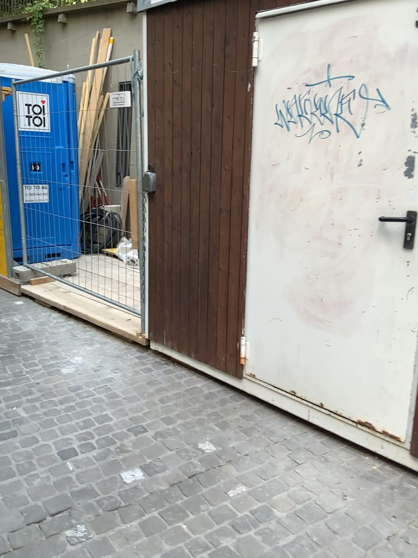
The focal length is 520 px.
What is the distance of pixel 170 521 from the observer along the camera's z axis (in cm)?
213

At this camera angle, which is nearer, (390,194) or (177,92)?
(390,194)

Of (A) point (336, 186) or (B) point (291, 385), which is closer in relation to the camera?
(A) point (336, 186)

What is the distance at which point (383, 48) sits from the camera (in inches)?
86.2

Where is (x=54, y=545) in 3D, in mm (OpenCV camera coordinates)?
(-591, 1014, 1996)

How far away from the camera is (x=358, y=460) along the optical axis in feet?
8.36

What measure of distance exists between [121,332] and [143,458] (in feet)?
5.45

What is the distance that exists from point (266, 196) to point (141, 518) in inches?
65.9

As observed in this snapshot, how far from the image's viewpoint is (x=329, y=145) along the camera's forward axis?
2.45 metres

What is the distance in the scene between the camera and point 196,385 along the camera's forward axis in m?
3.35

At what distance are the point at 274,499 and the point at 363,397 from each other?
0.67 m

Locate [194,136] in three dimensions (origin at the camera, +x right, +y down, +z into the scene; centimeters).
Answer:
(-9, -87, 311)

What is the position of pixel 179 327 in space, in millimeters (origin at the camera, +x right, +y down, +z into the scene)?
(-198, 328, 3515)

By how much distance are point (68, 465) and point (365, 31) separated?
241 cm

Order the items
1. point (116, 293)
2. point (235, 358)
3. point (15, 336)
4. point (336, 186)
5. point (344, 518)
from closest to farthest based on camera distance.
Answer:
1. point (344, 518)
2. point (336, 186)
3. point (235, 358)
4. point (15, 336)
5. point (116, 293)

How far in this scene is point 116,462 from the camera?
2506 millimetres

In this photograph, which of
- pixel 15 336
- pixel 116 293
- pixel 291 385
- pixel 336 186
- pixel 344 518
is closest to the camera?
pixel 344 518

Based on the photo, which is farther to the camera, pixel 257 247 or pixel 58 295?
pixel 58 295

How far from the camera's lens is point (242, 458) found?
8.43 feet

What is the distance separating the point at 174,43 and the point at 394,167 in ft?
5.40

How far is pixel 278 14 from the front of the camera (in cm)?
254

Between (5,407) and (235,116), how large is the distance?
210 cm

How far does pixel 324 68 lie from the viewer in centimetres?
241
